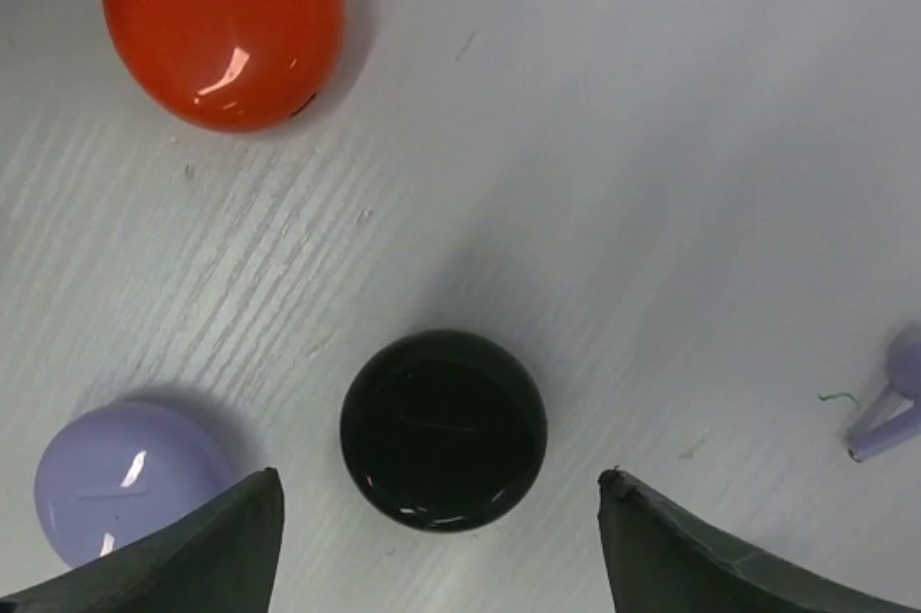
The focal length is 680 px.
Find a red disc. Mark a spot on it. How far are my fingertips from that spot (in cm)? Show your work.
Where the fingertips would meet: at (440, 483), depth ≈ 14.9 cm
Red disc: at (234, 59), depth ≈ 13.4 cm
Forward = object depth - fingertip depth = 13.4 - 14.9 = -1.5 cm
Right of the fingertips ≈ -4.1 cm
Down from the fingertips ≈ -8.6 cm
Straight-line distance = √(forward² + right² + down²) = √((-1.5)² + (-4.1)² + (-8.6)²) = 9.6 cm
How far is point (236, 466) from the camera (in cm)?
17.6
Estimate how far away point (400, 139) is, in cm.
15.4
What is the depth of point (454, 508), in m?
0.156
